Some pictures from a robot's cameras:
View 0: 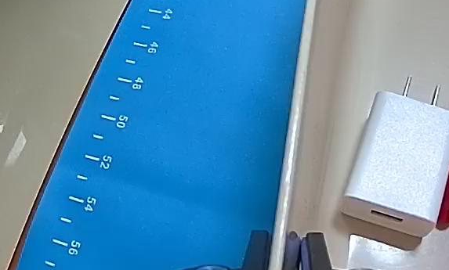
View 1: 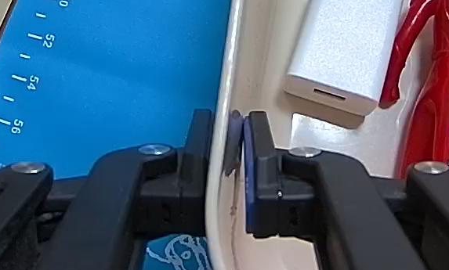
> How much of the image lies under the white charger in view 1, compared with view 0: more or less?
more
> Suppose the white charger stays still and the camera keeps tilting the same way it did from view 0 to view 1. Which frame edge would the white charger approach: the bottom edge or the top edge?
the top edge
